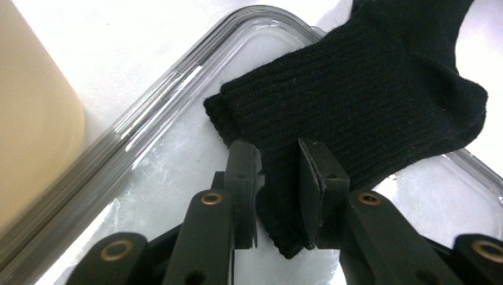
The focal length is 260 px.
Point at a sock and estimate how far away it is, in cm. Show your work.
Location: (367, 92)
Opposite edges: (321, 39), (400, 168)
Apparent size = sqrt((400 - 321)^2 + (168 - 39)^2) = 151 px
Physical size: about 6.7 cm
Depth = focal length * physical size / apparent size = 260 * 6.7 / 151 = 11.5 cm
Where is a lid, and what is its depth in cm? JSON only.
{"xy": [129, 187], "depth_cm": 10.1}
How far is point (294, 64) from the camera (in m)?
0.108
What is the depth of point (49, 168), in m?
0.086
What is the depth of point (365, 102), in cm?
11.5
